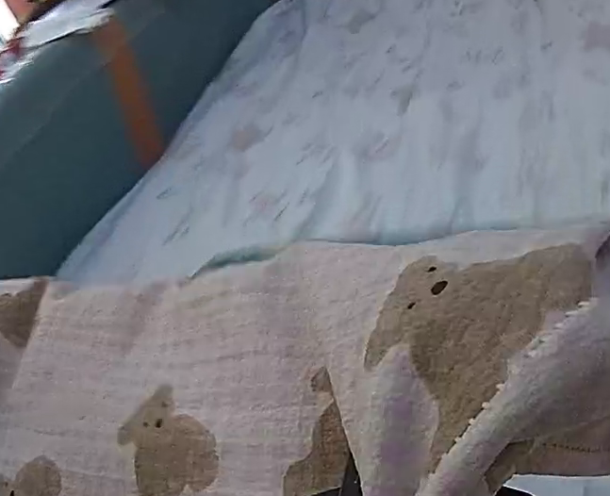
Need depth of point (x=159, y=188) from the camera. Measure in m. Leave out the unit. 0.656
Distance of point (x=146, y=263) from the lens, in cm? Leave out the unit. 54.4
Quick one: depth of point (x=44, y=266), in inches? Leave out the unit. 21.1
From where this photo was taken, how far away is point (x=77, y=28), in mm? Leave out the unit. 608
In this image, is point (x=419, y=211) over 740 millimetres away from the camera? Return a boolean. false
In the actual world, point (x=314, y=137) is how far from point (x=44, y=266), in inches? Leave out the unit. 12.1
